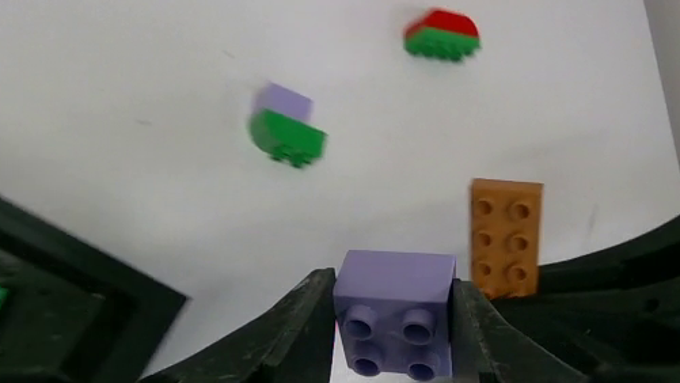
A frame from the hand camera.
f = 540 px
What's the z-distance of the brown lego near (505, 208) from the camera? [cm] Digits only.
23.2
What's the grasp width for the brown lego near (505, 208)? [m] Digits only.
0.029
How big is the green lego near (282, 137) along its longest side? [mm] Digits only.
52
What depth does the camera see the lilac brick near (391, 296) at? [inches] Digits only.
5.5
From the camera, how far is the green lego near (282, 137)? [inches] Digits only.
14.1
